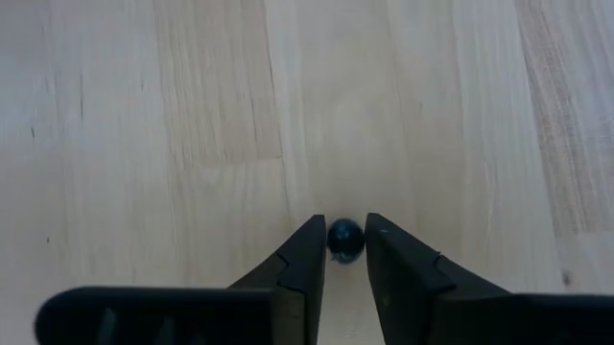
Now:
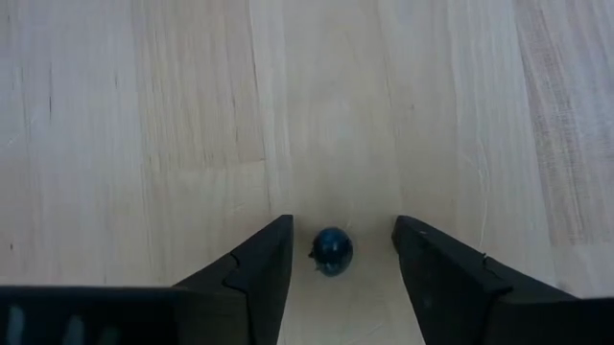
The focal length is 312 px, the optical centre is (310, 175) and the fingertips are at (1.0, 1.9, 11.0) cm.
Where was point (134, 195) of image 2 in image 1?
[161, 192]
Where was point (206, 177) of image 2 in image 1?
[227, 174]
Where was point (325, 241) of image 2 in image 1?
[338, 232]
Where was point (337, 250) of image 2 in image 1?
[350, 240]
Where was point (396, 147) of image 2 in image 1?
[406, 145]
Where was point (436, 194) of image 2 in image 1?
[444, 189]
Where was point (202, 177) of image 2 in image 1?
[223, 174]
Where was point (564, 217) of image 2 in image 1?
[567, 207]
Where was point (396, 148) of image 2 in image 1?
[406, 145]
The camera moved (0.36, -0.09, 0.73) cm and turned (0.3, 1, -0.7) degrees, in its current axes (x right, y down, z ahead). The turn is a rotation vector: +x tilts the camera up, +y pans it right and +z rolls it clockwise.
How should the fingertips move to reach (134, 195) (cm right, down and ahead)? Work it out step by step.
Same point in image 1: (161, 192)
Lens distortion: small
Corrected for the turn = (161, 192) rotated by (-0.3, -1, 0.7) degrees = (154, 192)
Parallax in x = 154 - 134 = 20 px
Pixels from centre = 154 - 310 = -156 px
Depth = (focal length × move right - pixels from centre × move ahead) / parallax = (312 × 0.36 - (-156) × 0.73) / 20 = (112.32 - (-113.88)) / 20 = 226.2 / 20 = 11.3 cm
Right of the camera = (x - centre x) × depth / focal length = (134 - 310) × 11.3 / 312 = -6.4 cm
Down from the camera = (y - centre y) × depth / focal length = (195 - 175) × 11.3 / 312 = 0.7 cm
Offset = (right, down, depth) - fingertips = (-6.4, 0.7, 11.3) - (1.0, 1.9, 11.0) = (-7.4, -1.2, 0.3) cm
Between the fingers? no
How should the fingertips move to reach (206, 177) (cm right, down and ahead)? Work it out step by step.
Same point in image 1: (227, 174)
Lens distortion: small
Corrected for the turn = (227, 174) rotated by (-0.3, -1, 0.7) degrees = (221, 175)
Parallax in x = 221 - 206 = 15 px
Pixels from centre = 221 - 310 = -89 px
Depth = (focal length × move right - pixels from centre × move ahead) / parallax = (312 × 0.36 - (-89) × 0.73) / 15 = (112.32 - (-64.97)) / 15 = 177.29 / 15 = 11.8 cm
Right of the camera = (x - centre x) × depth / focal length = (206 - 310) × 11.8 / 312 = -3.9 cm
Down from the camera = (y - centre y) × depth / focal length = (177 - 175) × 11.8 / 312 = 0.1 cm
Offset = (right, down, depth) - fingertips = (-3.9, 0.1, 11.8) - (1.0, 1.9, 11.0) = (-4.9, -1.8, 0.8) cm
Between the fingers? maybe
